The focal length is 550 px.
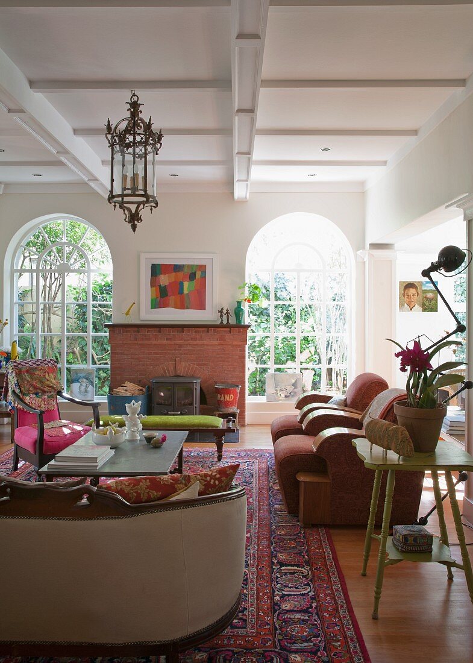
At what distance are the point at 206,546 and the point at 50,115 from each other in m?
3.74

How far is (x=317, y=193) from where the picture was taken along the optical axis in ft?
23.7

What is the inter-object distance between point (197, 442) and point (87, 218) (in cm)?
337

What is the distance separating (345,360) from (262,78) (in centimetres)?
464

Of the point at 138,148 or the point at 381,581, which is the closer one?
the point at 381,581

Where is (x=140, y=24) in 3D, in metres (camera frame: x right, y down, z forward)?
(-0.54, -1.74, 3.09)

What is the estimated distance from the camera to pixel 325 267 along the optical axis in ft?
25.2

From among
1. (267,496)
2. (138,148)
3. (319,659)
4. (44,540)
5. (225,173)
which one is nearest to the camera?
(44,540)

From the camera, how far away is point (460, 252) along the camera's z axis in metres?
3.20

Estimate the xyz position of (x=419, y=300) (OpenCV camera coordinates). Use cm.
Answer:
(253, -43, 755)

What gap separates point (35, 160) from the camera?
608 cm

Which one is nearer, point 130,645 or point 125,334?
point 130,645

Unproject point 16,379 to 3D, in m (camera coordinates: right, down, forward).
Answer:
(-2.05, 0.45, 5.09)

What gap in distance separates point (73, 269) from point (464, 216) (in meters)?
5.33

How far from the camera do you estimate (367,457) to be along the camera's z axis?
277 cm

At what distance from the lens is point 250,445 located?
6086mm

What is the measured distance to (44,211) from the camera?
289 inches

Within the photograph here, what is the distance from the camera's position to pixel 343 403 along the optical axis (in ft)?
16.9

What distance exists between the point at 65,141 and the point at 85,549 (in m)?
3.89

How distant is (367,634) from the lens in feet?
8.18

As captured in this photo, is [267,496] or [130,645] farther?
[267,496]

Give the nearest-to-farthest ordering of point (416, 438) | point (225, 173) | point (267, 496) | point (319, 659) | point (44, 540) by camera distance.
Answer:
point (44, 540) < point (319, 659) < point (416, 438) < point (267, 496) < point (225, 173)

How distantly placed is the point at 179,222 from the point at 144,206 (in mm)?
3848
